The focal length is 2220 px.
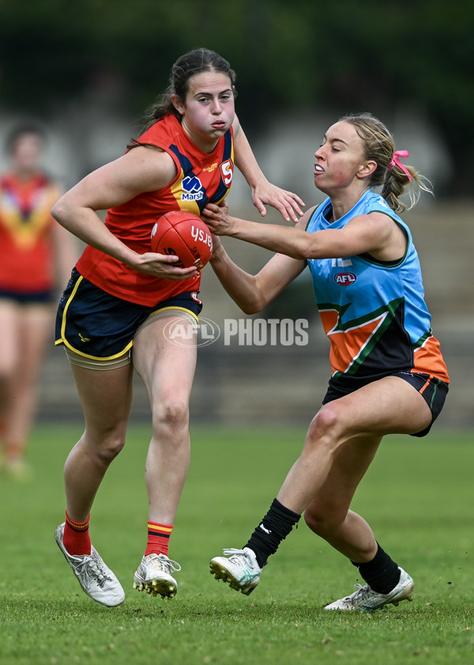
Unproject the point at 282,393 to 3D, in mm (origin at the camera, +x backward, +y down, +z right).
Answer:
(-36781, 1009, 754)

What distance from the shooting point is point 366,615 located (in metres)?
10.1

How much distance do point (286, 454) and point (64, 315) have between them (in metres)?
17.3

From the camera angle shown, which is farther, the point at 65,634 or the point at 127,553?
the point at 127,553

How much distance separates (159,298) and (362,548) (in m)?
1.55

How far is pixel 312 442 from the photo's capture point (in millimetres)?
9648

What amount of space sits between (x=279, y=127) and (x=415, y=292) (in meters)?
58.8

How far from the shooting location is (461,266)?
48.2m

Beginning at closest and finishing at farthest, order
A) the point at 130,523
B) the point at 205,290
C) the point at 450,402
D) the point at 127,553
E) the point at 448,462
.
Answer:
the point at 127,553
the point at 130,523
the point at 448,462
the point at 450,402
the point at 205,290

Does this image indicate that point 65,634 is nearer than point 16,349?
Yes

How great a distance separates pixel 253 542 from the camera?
9.47 meters

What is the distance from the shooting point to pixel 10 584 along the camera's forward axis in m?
11.5

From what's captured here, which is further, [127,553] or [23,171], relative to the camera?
[23,171]

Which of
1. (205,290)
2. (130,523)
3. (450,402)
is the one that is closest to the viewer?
(130,523)

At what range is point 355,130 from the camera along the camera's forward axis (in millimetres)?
10539

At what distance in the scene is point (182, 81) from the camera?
407 inches

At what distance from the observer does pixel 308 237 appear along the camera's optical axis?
9922 millimetres

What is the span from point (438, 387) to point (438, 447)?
20.4 m

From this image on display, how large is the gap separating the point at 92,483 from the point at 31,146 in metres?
10.2

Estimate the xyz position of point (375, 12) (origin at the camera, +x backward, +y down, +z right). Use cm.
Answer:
(-6378, -920, 399)

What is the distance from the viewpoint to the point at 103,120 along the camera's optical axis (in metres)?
68.0

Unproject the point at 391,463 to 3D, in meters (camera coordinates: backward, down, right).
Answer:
(-27.00, 1.60, 1.88)

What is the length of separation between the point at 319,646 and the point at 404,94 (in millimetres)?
56628
